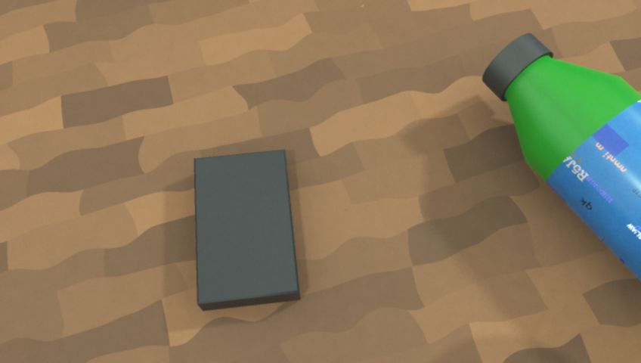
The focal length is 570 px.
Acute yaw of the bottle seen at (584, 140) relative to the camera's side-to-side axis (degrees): 55
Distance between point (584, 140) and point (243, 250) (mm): 144
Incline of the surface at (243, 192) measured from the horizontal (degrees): 0
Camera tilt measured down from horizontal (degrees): 65
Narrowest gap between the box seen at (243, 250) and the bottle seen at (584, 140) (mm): 98
